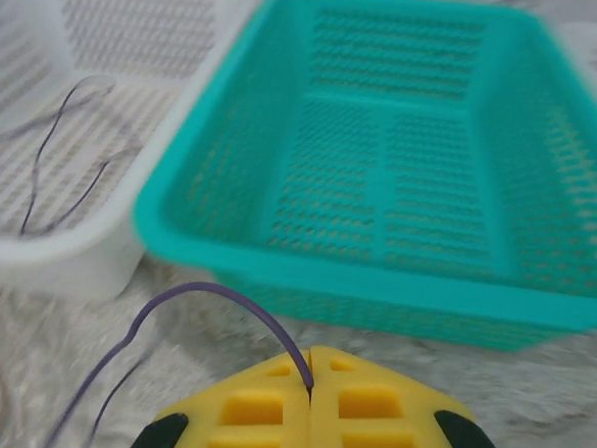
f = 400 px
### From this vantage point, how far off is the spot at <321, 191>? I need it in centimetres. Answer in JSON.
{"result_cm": 34.5}

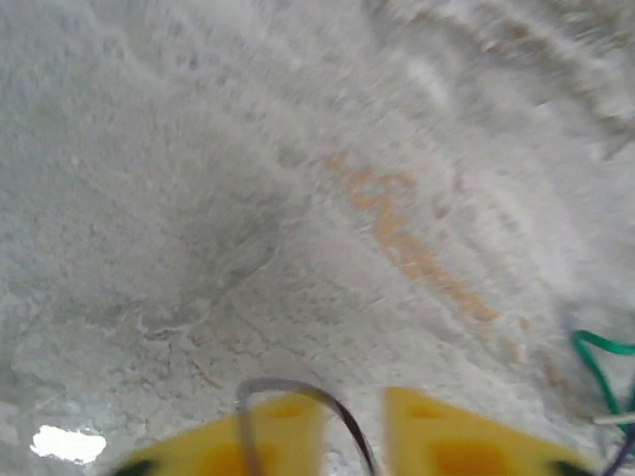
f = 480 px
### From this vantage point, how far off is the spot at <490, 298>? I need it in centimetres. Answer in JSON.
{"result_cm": 14.5}

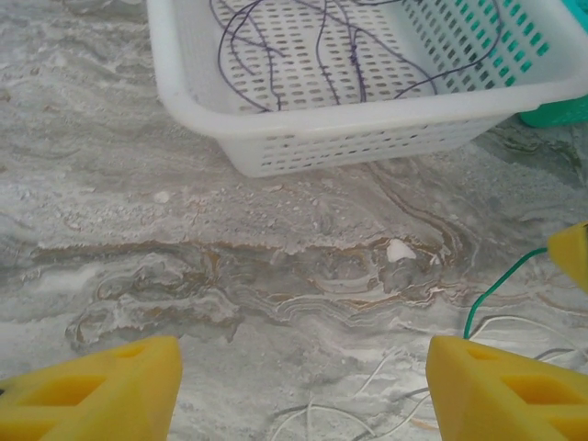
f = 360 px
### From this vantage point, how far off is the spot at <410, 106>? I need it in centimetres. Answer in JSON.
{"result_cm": 18.6}

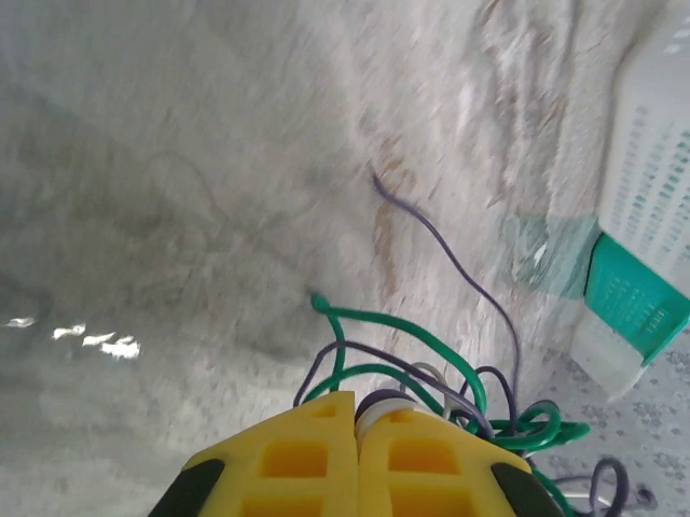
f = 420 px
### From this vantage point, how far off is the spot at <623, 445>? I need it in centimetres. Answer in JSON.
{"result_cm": 76.3}

